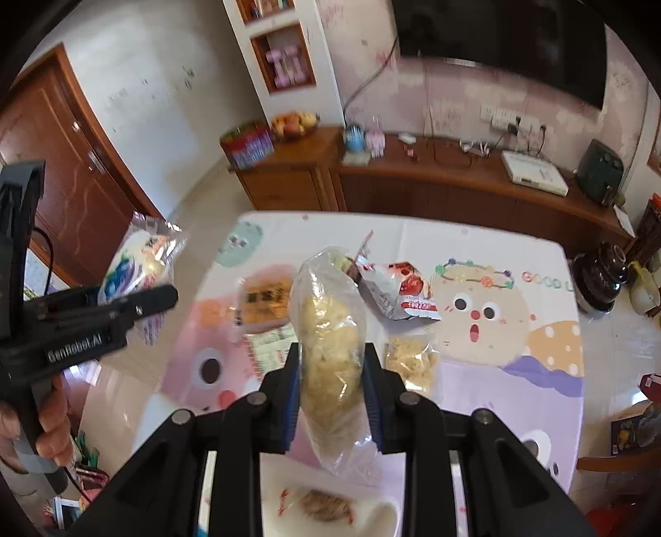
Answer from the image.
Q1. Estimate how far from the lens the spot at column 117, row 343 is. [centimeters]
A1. 10 cm

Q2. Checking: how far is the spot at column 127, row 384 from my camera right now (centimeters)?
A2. 110 cm

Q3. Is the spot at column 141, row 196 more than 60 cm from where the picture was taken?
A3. Yes

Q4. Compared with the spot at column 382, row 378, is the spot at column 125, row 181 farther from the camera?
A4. Yes

